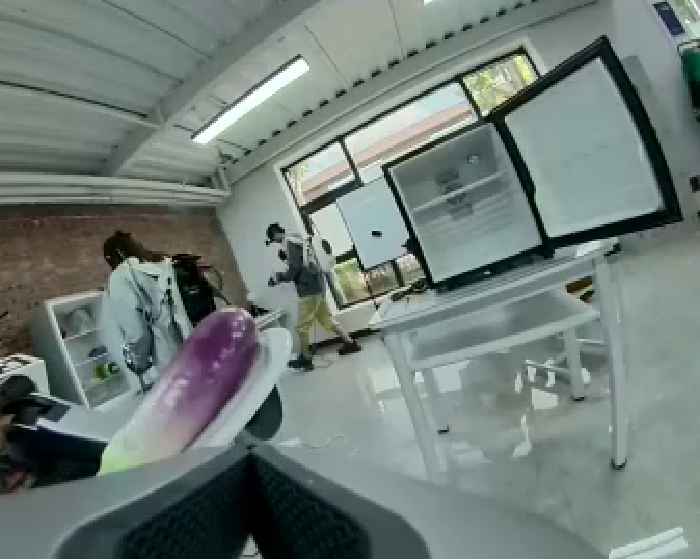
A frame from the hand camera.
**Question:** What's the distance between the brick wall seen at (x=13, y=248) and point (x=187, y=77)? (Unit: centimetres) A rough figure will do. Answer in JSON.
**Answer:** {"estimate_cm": 208}

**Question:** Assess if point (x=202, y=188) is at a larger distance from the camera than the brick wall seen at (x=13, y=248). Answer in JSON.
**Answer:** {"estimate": true}

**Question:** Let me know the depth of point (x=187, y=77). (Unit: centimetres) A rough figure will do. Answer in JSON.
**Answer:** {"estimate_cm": 216}

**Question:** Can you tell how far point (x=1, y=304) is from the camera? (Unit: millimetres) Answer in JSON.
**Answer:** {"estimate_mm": 1394}

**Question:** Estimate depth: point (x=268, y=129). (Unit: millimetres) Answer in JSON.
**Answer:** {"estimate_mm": 3827}

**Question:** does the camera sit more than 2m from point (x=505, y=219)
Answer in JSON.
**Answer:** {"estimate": false}

